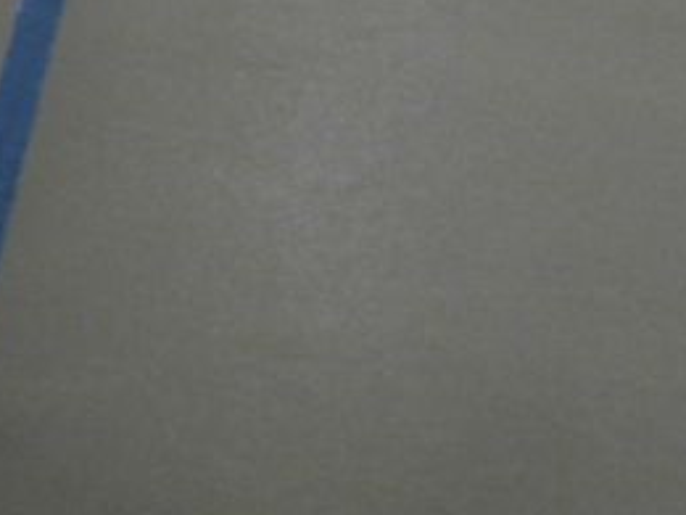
Question: How far from the spot at pixel column 9, row 275 is the spot at pixel column 339, row 474? [inches] No need to be exact. Number only.
Answer: 3

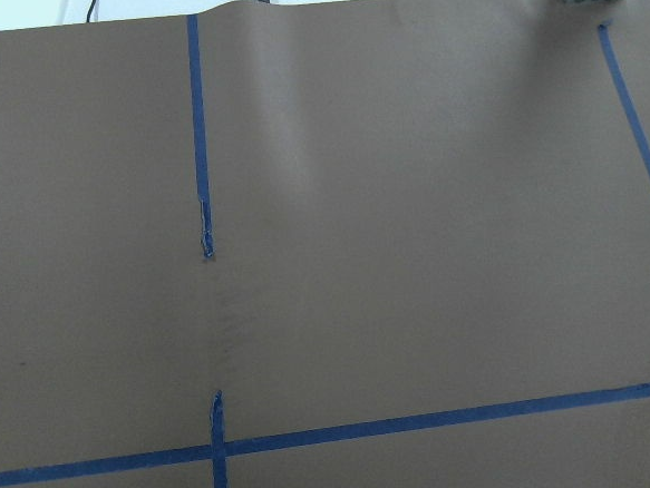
Question: How far from the spot at pixel column 347, row 165 is the spot at pixel column 17, row 19? [inches] No need to be exact. Number only.
Answer: 18

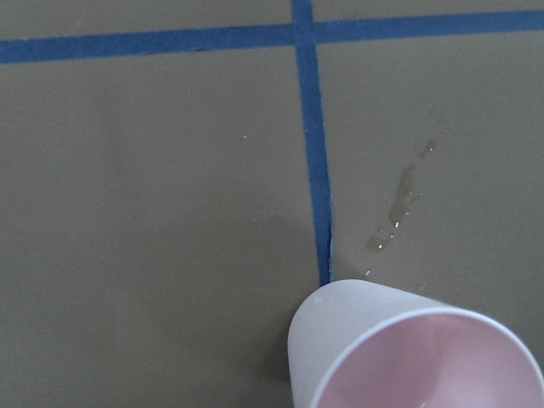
Question: How far from the spot at pixel column 133, row 204 is the spot at pixel column 459, row 306? [inches] No need to be exact. Number only.
Answer: 7

